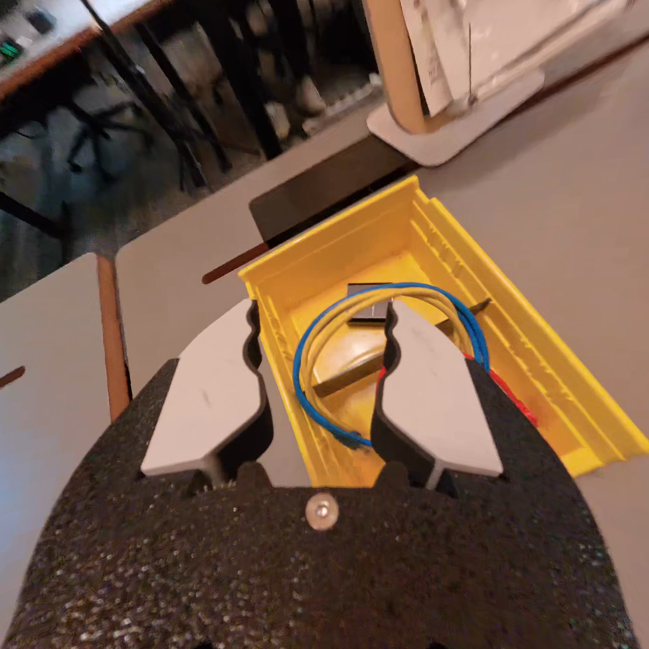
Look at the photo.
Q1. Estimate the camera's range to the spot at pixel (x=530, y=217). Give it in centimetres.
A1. 33.9

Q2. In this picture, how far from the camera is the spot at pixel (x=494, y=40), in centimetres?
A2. 27.1

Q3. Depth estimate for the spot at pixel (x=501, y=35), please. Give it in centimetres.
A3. 27.1

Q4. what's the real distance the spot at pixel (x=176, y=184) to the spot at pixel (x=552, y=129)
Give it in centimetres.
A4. 189.6

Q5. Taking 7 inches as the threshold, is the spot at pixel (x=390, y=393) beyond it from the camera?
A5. No

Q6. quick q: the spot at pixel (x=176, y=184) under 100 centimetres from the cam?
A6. No

